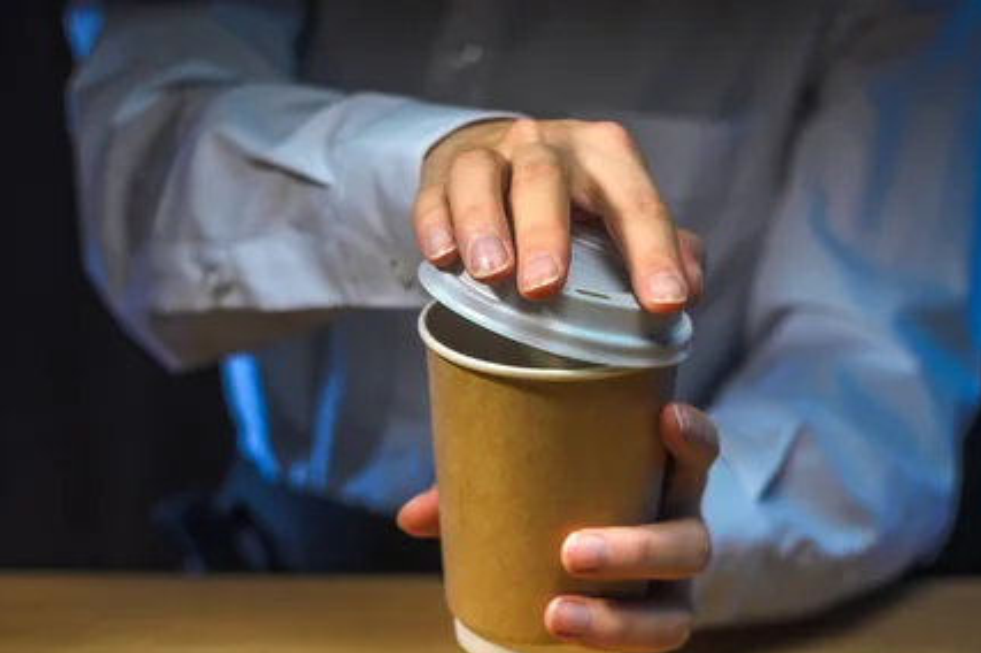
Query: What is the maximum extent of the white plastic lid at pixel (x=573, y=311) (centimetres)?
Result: I'd guess 9 centimetres.
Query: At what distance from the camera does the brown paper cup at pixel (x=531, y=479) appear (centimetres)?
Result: Looks like 85 centimetres.
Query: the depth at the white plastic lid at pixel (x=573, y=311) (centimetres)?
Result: Maybe 82 centimetres.
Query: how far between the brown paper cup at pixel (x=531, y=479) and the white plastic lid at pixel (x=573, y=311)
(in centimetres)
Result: ~6 centimetres
